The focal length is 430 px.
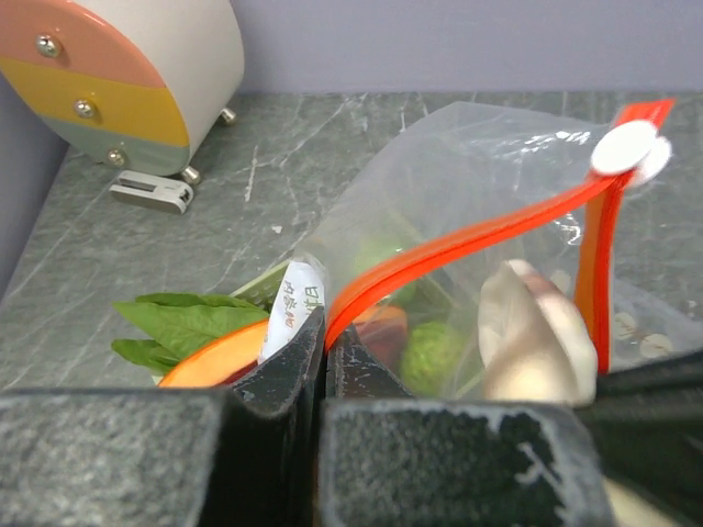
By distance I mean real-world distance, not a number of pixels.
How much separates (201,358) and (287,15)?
0.490 meters

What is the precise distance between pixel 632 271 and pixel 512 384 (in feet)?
1.635

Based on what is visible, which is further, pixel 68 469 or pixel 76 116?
pixel 76 116

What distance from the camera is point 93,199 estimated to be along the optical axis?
0.591 meters

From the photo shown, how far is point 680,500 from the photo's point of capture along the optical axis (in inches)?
4.39

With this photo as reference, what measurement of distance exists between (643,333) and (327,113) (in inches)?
20.35

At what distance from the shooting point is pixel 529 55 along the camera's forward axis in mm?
647

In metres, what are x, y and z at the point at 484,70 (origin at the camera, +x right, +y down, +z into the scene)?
(0.211, -0.307, 0.671)

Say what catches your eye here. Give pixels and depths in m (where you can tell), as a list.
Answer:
- white slider (626, 148): 0.111 m
- orange carrot (214, 354): 0.347 m
- bumpy green ball (434, 354)

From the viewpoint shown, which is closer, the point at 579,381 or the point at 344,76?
the point at 579,381

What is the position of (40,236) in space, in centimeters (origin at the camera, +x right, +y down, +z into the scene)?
(-40.8, -3.9, 56.0)

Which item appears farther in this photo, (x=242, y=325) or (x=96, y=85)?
(x=96, y=85)

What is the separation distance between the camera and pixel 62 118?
52.5 centimetres

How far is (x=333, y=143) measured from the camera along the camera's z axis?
2.106 feet

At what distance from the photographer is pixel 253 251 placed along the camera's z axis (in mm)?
548

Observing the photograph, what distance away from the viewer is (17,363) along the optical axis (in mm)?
475

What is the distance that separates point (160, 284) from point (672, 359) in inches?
20.38

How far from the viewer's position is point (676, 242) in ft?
1.817
